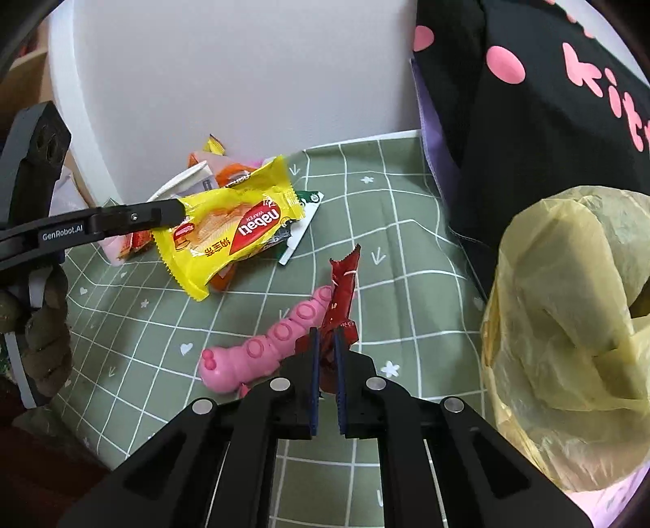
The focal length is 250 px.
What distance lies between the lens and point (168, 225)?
15.4 centimetres

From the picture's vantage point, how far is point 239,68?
0.738ft

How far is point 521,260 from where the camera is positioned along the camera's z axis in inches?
5.08

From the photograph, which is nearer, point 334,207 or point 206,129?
point 334,207

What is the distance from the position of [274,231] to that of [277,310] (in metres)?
0.078

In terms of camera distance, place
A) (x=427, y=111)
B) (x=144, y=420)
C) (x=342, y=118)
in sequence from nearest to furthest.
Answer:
(x=144, y=420) < (x=427, y=111) < (x=342, y=118)

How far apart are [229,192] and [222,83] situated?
20.4 centimetres

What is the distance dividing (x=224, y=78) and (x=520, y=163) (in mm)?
348

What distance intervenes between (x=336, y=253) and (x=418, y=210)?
0.092 metres

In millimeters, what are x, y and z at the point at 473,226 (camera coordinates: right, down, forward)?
(139, -45, 204)

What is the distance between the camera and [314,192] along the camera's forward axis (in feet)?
0.866

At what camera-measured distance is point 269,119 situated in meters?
0.279

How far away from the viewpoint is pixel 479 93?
0.136 metres

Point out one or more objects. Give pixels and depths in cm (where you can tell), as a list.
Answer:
- dark red wrapper (340, 292): 16.8 cm
- yellow trash bag (569, 332)
- pink caterpillar toy (268, 344): 18.5 cm

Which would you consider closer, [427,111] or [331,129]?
[427,111]

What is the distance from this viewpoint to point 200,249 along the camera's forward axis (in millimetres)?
171

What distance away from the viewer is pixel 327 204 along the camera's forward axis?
0.263m

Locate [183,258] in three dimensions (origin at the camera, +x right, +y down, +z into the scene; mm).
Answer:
(-103, -12, 164)
